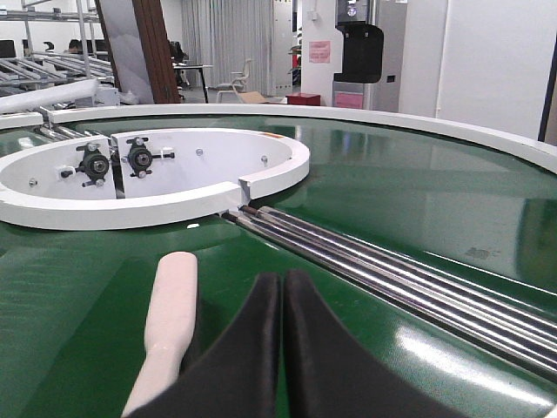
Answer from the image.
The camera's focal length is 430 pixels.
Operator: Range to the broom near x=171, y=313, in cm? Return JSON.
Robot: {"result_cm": 33.0}
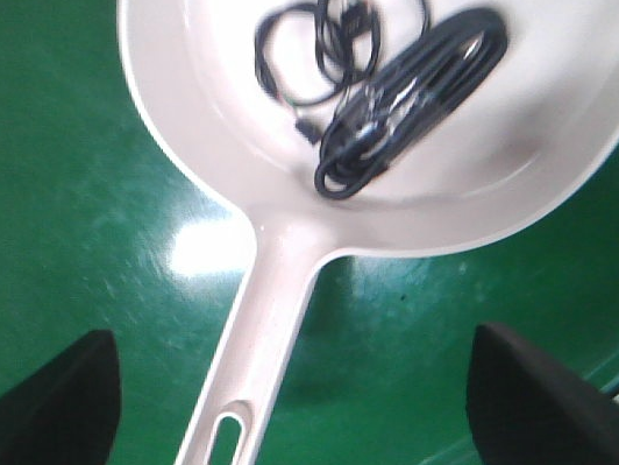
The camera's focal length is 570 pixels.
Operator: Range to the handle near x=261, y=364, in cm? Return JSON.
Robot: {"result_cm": 24.6}
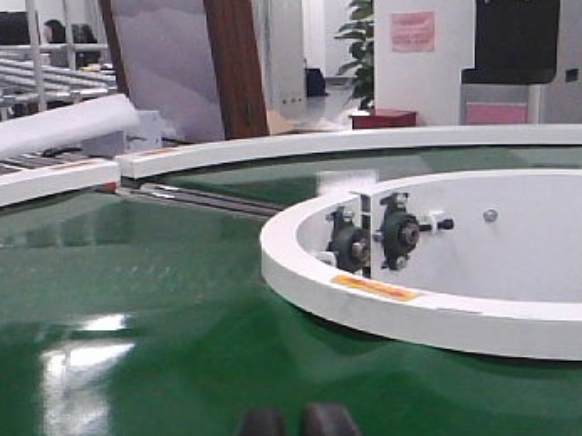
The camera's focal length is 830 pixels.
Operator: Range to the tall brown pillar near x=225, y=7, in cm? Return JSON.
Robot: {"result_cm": 194.2}
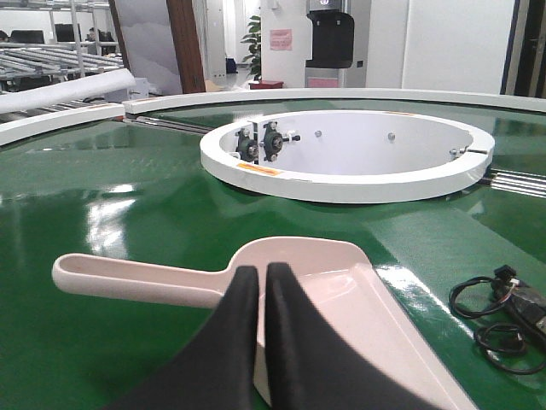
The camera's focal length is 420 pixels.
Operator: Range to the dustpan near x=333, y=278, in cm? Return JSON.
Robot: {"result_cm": 43.2}
